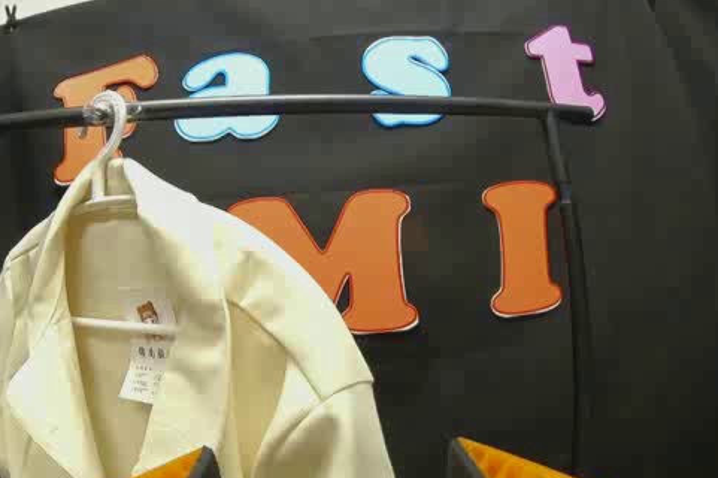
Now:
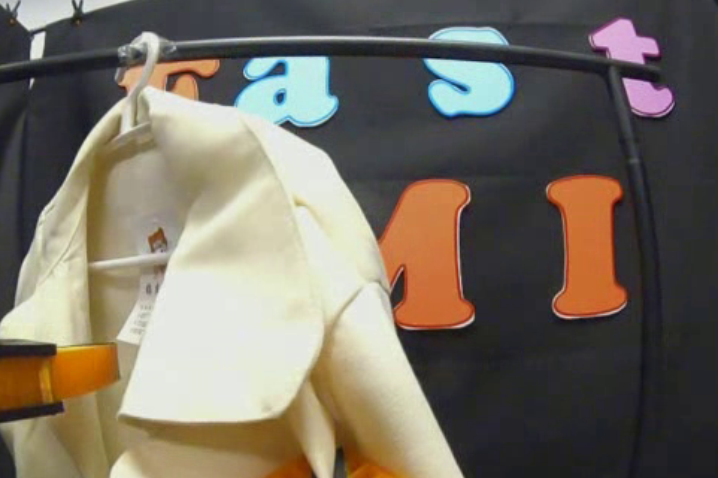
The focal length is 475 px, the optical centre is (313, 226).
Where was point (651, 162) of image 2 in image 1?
[579, 165]
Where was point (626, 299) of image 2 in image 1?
[560, 296]
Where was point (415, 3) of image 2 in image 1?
[355, 12]
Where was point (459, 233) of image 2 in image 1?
[399, 241]
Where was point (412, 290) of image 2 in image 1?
[357, 297]
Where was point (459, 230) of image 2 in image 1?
[399, 238]
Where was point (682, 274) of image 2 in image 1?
[614, 272]
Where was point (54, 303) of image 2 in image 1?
[52, 367]
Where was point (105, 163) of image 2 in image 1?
[77, 226]
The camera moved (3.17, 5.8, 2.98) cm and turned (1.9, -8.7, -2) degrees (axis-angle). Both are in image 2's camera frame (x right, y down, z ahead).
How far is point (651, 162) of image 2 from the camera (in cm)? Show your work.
In image 1: (579, 165)
Lens distortion: too large to triangulate
Estimated depth ~ 81.6 cm
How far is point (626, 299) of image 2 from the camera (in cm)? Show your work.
In image 1: (560, 296)
Lens distortion: too large to triangulate
Estimated depth ~ 78.4 cm
